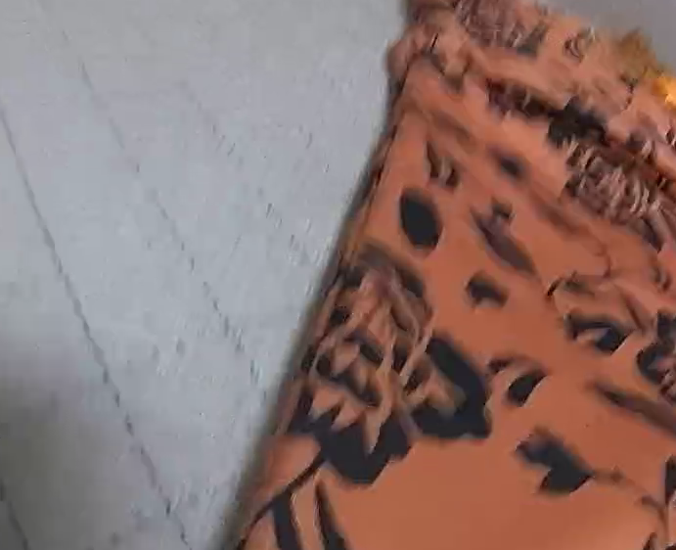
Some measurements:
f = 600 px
**is the camera less than 30 centimetres away from the spot at pixel x=481, y=340
(yes/no)**
yes

**What is the distance between the camera and the spot at pixel x=145, y=116? Answer in a sentence.**
Measured from the camera, the spot at pixel x=145, y=116 is 19.7 centimetres away.

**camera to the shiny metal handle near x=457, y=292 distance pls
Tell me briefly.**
I can't spot any shiny metal handle.

